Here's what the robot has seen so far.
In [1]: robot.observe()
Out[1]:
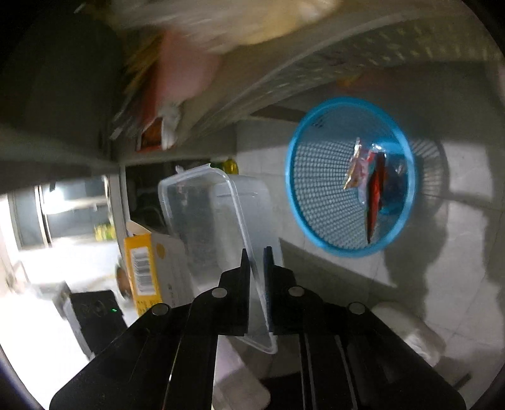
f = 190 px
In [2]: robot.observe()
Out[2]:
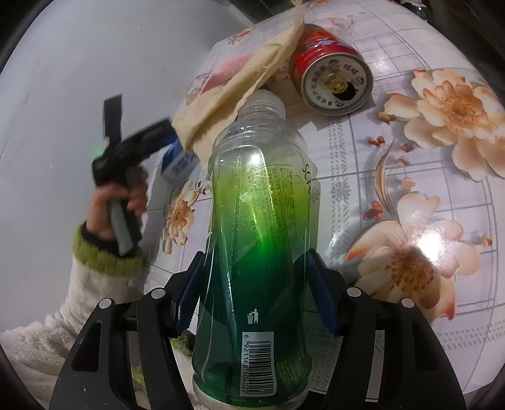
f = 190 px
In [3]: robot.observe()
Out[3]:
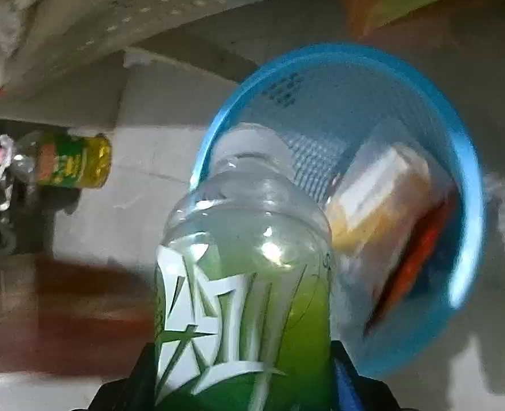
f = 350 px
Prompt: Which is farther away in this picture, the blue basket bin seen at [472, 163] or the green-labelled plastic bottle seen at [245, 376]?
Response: blue basket bin

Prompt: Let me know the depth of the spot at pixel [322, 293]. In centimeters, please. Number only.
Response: 10.7

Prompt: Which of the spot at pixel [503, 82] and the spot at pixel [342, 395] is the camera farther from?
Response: spot at pixel [503, 82]

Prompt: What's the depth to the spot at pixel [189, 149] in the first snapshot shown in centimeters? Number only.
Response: 91.1

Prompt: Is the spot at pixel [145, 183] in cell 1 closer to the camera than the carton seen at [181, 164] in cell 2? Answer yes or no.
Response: No

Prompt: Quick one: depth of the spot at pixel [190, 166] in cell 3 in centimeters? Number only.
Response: 70.9

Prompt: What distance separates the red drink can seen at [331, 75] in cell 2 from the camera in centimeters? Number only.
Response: 11.0

